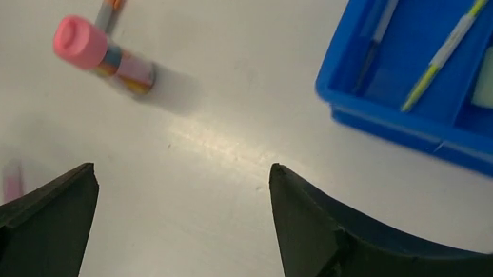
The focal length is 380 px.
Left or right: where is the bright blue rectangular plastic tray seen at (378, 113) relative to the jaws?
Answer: right
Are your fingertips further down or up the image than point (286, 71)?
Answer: The fingertips are further down in the image.
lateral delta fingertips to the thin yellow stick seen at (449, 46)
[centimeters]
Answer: It's 21.5 cm right.
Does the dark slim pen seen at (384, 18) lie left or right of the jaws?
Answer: The answer is right.
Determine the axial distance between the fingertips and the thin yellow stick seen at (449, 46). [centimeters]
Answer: 16.8 cm along the approach axis.
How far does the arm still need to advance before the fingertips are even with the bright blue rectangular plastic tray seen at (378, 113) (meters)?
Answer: 0.088 m from the fingertips.
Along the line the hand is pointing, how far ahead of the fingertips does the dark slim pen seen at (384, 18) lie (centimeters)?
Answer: Roughly 20.5 cm ahead of the tips.
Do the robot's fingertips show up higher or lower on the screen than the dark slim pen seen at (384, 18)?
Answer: In the photo, the robot's fingertips appear lower than the dark slim pen seen at (384, 18).
